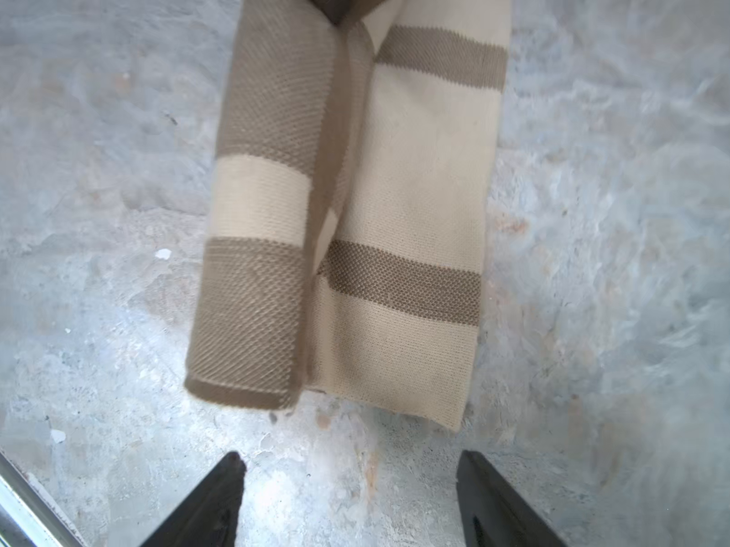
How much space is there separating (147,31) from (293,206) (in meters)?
0.186

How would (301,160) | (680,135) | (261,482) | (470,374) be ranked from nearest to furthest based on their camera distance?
1. (301,160)
2. (261,482)
3. (470,374)
4. (680,135)

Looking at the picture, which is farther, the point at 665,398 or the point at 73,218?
the point at 665,398

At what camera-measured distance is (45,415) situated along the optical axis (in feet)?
0.536

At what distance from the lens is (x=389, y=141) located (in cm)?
22.2

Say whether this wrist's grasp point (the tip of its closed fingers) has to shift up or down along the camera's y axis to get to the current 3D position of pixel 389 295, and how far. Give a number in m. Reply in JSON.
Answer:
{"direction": "up", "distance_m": 0.039}

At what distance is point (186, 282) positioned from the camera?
7.35 inches

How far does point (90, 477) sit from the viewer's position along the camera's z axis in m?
0.162

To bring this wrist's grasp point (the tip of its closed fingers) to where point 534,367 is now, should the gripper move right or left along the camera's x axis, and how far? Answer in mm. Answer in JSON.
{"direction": "right", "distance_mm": 118}

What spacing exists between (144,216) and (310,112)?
12.6 centimetres

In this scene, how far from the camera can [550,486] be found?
0.658 ft

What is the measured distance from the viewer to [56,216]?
7.15 inches

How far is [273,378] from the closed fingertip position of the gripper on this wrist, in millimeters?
50

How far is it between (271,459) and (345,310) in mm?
93

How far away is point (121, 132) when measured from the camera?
19.6 centimetres

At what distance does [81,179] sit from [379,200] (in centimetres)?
19.0

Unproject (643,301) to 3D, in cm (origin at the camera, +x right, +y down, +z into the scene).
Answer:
(20.5, 2.0, 23.4)

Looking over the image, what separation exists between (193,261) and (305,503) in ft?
0.501

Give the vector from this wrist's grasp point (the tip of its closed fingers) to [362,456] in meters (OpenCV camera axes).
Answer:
(0.001, 0.052, 0.092)

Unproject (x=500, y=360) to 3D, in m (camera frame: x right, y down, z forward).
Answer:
(0.091, 0.055, 0.209)

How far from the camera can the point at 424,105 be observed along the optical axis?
0.232m

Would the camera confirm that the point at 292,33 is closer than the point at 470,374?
Yes

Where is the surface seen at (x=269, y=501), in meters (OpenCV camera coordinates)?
(-0.056, 0.124, 0.173)

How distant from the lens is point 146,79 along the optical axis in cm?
20.4

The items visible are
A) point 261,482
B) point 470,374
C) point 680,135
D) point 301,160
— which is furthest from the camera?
point 680,135

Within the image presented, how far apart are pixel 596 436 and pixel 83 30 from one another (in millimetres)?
431

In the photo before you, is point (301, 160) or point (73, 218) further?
point (73, 218)
